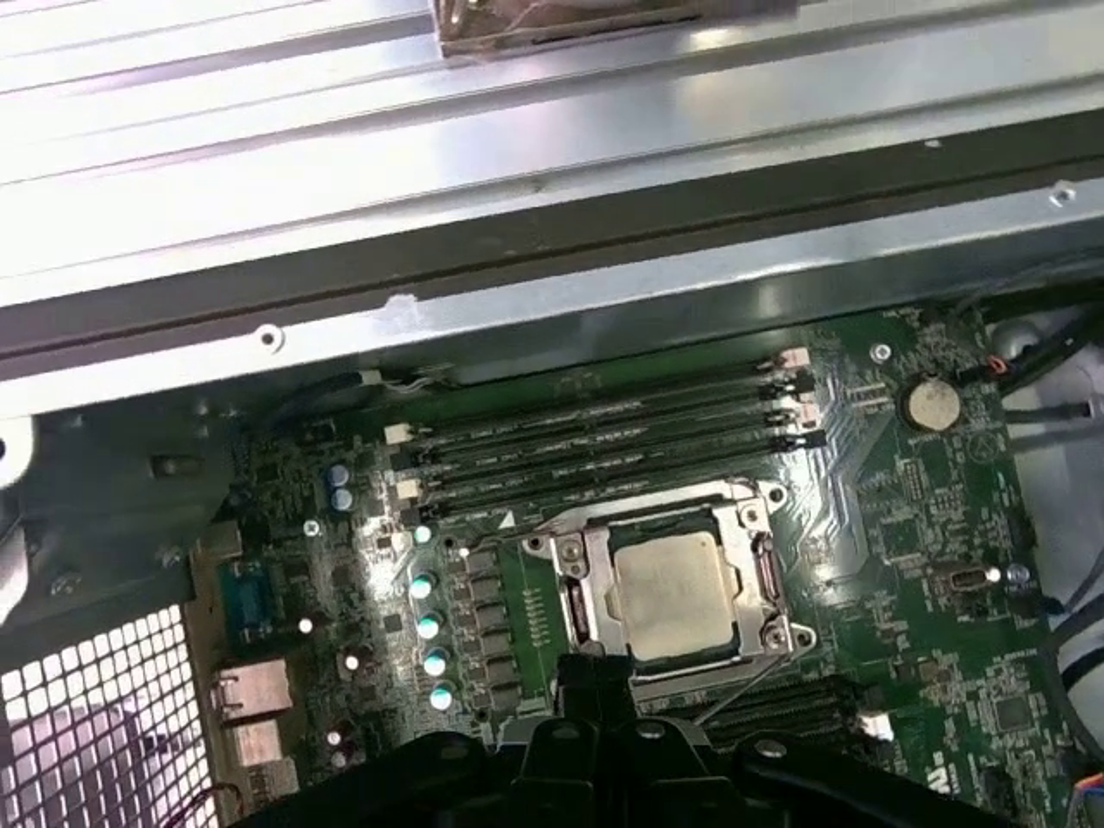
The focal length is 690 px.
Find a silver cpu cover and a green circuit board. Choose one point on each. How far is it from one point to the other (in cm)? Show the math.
Silver cpu cover: pixel (687, 602), depth ~ 25.2 cm
Green circuit board: pixel (899, 509), depth ~ 26.4 cm
Offset across the image ~ 9.1 cm
Depth offset = 26.4 - 25.2 = 1.2 cm
Distance = sqrt(offset across the image**2 + depth offset**2) = sqrt(9.1**2 + 1.2**2) = 9.2 cm
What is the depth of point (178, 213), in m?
0.287
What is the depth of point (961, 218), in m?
0.117
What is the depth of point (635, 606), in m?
0.252
